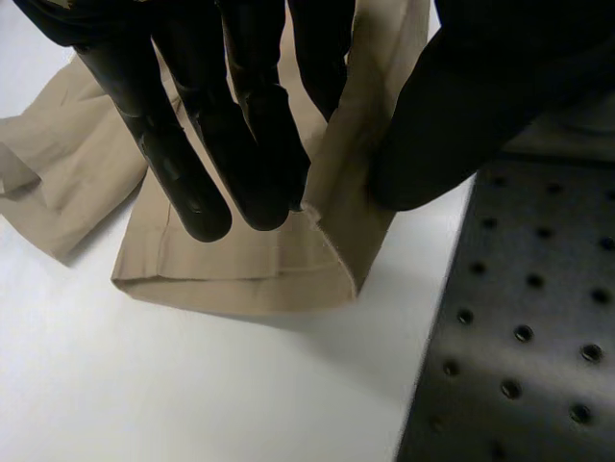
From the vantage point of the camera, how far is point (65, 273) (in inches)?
12.55

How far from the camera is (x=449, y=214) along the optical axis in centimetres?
23.4

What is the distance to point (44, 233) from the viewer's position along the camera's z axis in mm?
338

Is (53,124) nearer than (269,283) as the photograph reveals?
No

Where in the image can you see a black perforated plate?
[519,319]

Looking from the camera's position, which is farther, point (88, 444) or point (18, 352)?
point (18, 352)

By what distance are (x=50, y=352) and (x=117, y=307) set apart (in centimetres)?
6.5

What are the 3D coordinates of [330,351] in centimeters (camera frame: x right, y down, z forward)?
(1.3, 6.9, 22.2)

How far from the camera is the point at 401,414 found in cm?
19.4

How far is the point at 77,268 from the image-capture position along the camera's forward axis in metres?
0.317

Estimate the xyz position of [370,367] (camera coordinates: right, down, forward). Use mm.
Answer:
(35, 75, 211)

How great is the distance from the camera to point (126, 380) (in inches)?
10.04

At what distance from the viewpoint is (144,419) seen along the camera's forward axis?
237 millimetres

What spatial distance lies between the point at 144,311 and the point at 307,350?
0.129 m

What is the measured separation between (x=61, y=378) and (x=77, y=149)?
22.9 centimetres

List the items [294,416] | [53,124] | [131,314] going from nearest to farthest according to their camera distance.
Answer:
1. [294,416]
2. [131,314]
3. [53,124]

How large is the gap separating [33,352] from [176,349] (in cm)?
13.6

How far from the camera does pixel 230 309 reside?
0.249 metres
